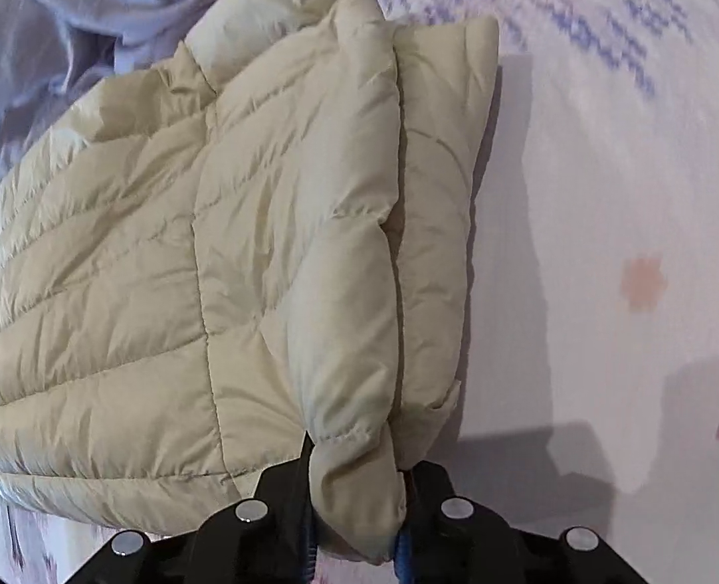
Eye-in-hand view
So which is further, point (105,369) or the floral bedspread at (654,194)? Point (105,369)
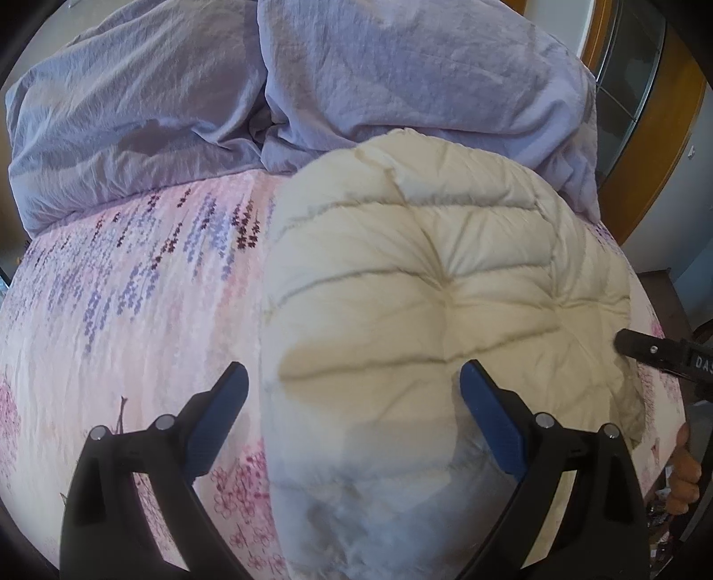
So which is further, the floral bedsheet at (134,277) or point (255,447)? The floral bedsheet at (134,277)
